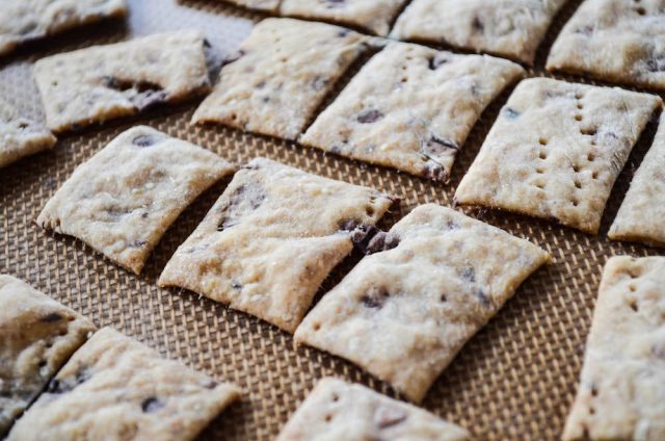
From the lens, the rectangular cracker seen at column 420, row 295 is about 247 millimeters away.
